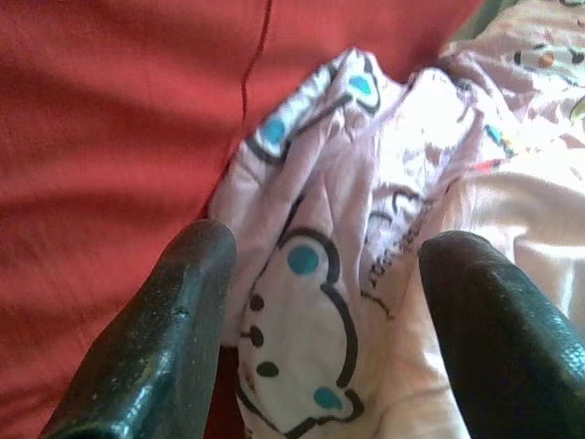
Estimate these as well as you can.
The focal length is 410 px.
Camera-to-point at x=432, y=53 range (centimetres)? Use a full sentence.
From the lens, the point at x=432, y=53 is about 67.1 cm away.
Say the depth of the point at x=127, y=314. Use centimetres. Use a full sentence.
The distance between the lens and the point at x=127, y=314 is 6.5 cm.
Work out which of the point at x=122, y=21 and the point at x=530, y=357 is closer to the camera. Use a full sentence.
Looking at the point at x=122, y=21 and the point at x=530, y=357, what sits nearer the lens is the point at x=530, y=357.
